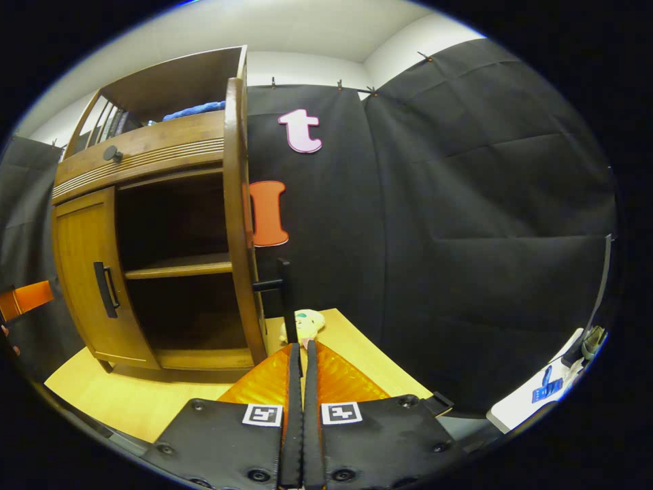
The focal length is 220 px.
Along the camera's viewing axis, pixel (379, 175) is 115 cm out.
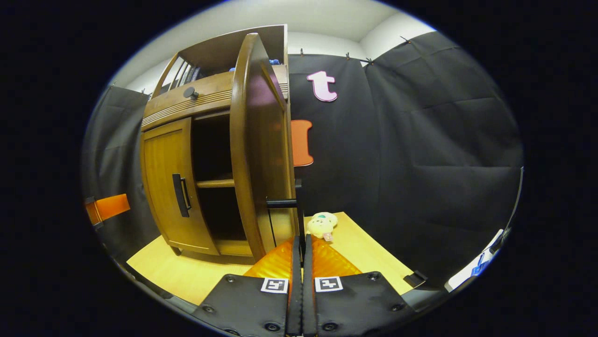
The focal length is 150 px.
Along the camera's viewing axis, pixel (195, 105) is 33 cm out.
